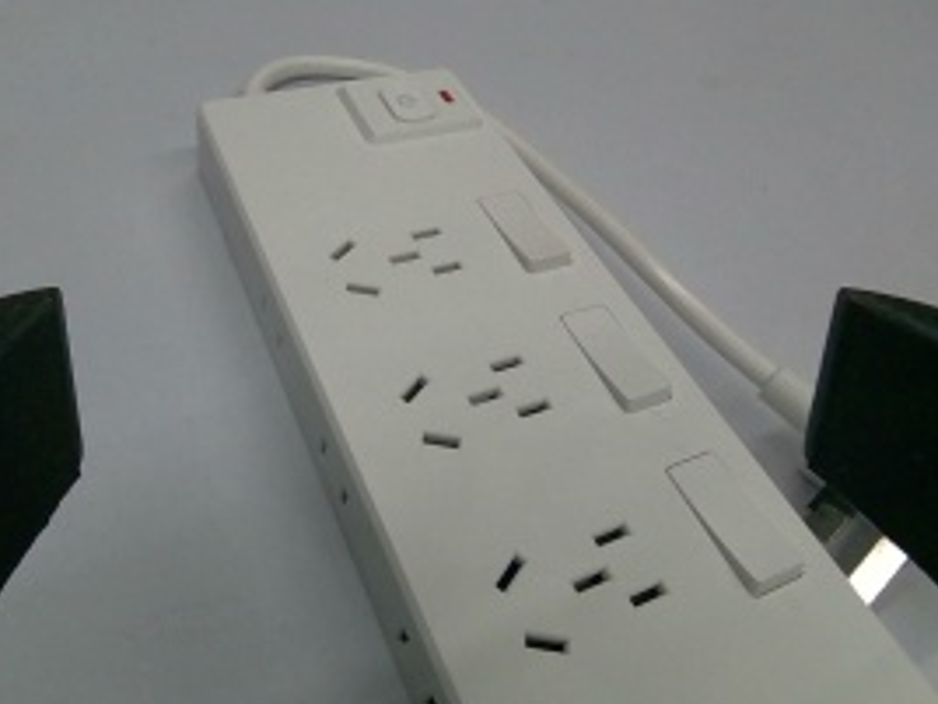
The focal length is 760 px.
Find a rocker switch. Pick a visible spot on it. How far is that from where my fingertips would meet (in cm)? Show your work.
Where the fingertips would meet: at (457, 359), depth ≈ 11.4 cm
Rocker switch: at (617, 359), depth ≈ 18.0 cm
Forward = object depth − fingertip depth = 18.0 − 11.4 = 6.6 cm
Right of the fingertips ≈ 4.4 cm
Down from the fingertips ≈ 0.4 cm
Distance = √(forward² + right² + down²) = √(6.6² + 4.4² + 0.4²) = 7.9 cm
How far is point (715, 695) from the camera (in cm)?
13.3
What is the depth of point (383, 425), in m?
0.163
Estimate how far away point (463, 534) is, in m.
0.149
